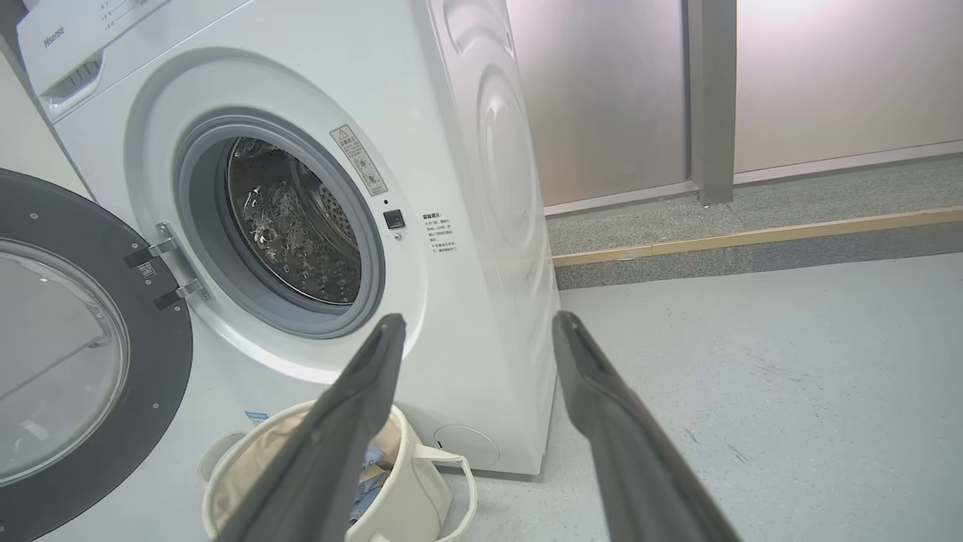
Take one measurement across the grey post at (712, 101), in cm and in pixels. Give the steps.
Real size: about 12.5 cm
Edges: (688, 103), (735, 101)
Apparent size = sqrt((735 - 688)^2 + (103 - 101)^2) = 47 px
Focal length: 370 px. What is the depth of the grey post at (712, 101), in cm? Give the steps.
Distance = focal length * real size / apparent size = 370 * 12.5 / 47 = 98.4 cm
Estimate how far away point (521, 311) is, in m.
0.571
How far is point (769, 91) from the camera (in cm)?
103.5
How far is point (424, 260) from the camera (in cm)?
44.2
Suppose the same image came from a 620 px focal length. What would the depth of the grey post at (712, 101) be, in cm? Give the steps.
Distance = focal length * real size / apparent size = 620 * 12.5 / 47 = 164.9 cm
